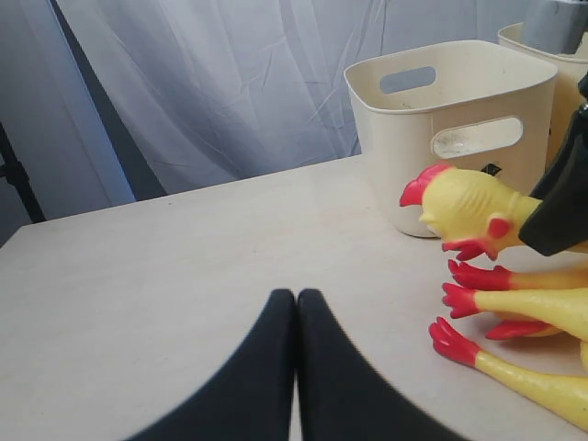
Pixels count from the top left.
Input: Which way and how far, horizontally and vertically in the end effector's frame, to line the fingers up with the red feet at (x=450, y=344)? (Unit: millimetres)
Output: The gripper should go 110 millimetres right and 136 millimetres down.
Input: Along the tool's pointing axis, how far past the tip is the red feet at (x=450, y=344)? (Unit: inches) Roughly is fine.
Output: 6 inches.
